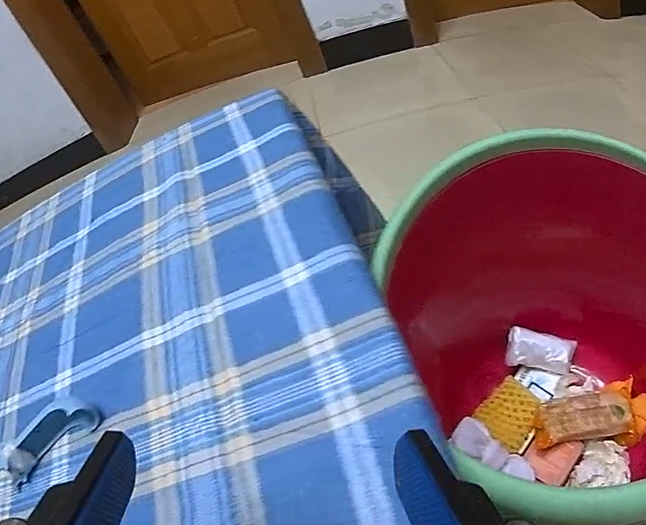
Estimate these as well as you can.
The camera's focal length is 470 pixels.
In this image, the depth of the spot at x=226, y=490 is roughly seventeen centimetres.
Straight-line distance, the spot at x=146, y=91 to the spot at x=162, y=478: two hundred fourteen centimetres.
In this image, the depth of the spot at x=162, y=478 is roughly nineteen centimetres.
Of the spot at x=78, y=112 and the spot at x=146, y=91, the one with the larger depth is the spot at x=146, y=91.
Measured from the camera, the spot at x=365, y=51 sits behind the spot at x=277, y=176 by one hundred thirty-six centimetres.
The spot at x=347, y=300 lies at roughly twenty-two centimetres from the camera.
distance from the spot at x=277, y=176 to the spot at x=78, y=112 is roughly one hundred seventy-eight centimetres
